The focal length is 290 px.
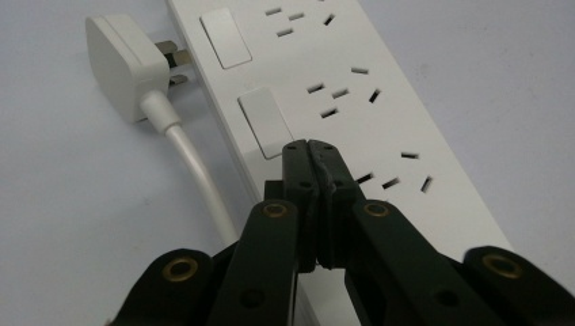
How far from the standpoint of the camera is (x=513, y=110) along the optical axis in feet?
0.559

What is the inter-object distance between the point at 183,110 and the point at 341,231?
0.337 feet

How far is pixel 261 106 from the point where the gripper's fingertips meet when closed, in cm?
3.8

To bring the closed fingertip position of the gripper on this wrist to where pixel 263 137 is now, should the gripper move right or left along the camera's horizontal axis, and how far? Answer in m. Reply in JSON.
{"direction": "left", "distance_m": 0.020}

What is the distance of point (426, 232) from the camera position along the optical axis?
11.6 cm

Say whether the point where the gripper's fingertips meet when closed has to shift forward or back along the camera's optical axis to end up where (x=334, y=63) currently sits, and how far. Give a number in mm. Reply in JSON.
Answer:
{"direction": "forward", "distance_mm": 22}

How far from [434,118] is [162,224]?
150mm

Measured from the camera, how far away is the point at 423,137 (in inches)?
5.06

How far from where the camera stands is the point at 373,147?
0.124 metres

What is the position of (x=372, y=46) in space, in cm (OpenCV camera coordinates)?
(4.1, -5.5, 13.9)

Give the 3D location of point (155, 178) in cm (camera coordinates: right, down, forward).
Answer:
(-6.0, 0.7, 13.4)

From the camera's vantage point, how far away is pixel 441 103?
0.542 ft

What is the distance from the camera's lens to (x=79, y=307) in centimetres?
11.5

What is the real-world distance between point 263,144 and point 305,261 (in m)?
0.053

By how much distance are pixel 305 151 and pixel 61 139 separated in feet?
0.380

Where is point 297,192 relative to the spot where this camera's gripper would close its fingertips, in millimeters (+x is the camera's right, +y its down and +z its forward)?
(-8, 1, -35)

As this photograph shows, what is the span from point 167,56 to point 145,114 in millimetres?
28

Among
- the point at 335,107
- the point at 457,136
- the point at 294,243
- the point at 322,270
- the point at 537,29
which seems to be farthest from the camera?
the point at 537,29

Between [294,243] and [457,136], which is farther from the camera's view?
[457,136]

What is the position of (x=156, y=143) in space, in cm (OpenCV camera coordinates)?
(-6.1, -0.9, 13.8)

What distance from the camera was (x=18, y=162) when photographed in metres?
0.128

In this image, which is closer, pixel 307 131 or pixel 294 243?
pixel 294 243

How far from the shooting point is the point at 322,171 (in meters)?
0.085

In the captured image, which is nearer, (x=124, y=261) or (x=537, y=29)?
(x=124, y=261)

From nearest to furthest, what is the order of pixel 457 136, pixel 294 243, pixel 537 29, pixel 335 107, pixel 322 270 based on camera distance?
1. pixel 294 243
2. pixel 322 270
3. pixel 335 107
4. pixel 457 136
5. pixel 537 29

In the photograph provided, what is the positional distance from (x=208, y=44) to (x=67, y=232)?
10.0 centimetres

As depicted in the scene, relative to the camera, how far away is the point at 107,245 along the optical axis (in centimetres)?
12.3
